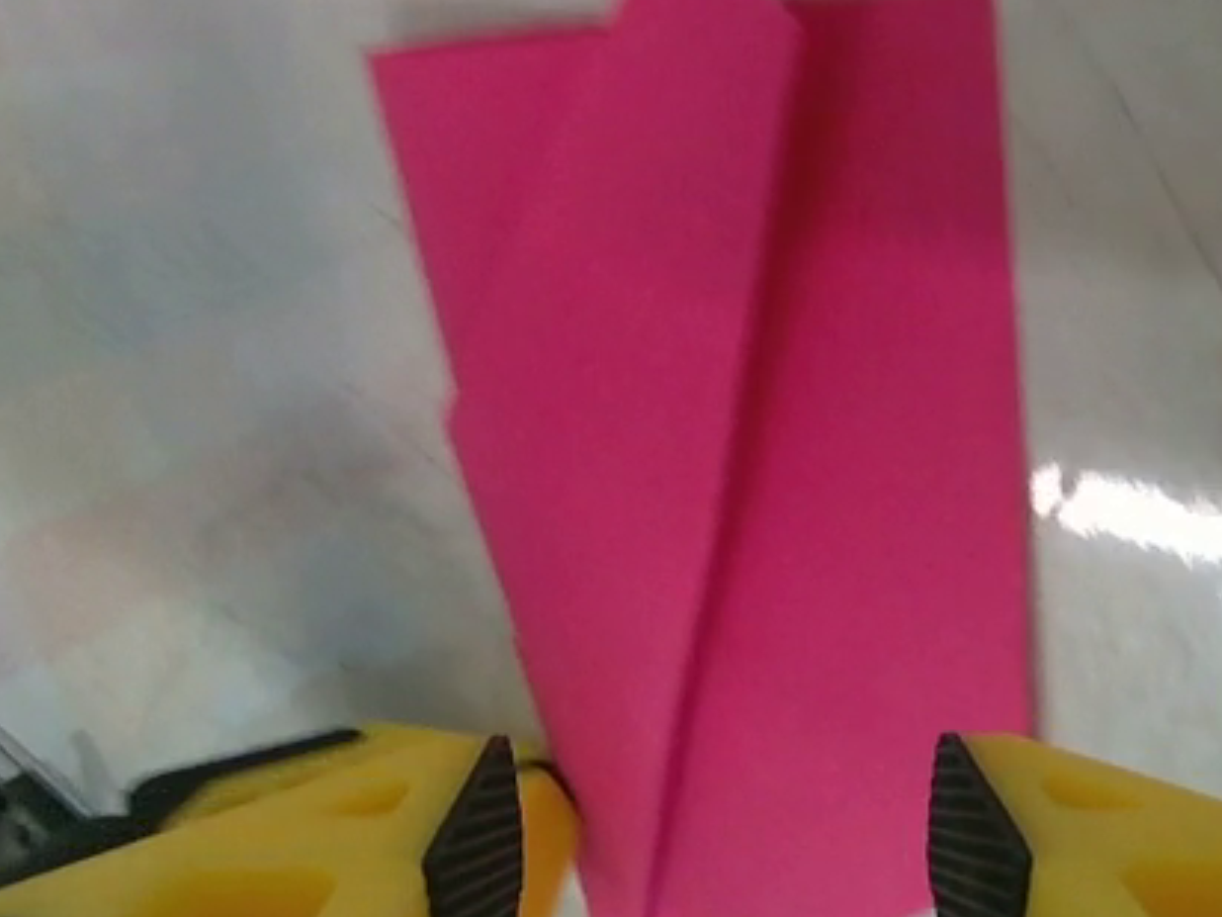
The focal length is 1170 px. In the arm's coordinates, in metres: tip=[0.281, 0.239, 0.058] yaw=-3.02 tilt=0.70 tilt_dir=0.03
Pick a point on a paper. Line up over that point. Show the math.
Paper: pixel (713, 218)
Where the gripper would land: (1006, 538)
Error right in the image ≈ -0.039 m
Error up in the image ≈ 0.030 m
Image right, in the arm's axes = (cos(yaw), sin(yaw)) = (cos(-3.02), sin(-3.02)) = (-0.993, -0.121)
Image up, in the arm's axes = (-sin(yaw), cos(yaw)) = (0.121, -0.993)
Move = error right * image right + error up * image up = -0.039 * (-0.993, -0.121) + 0.030 * (0.121, -0.993) = (0.042, -0.025) m
Goal = tip + move = (0.281, 0.239) + (0.042, -0.025) = (0.323, 0.214) m
Length of the move = sqrt(0.042^2 + (-0.025)^2) = 0.049 m
Lined up already (within 0.02 m)? 0.049 >= 0.02, so no
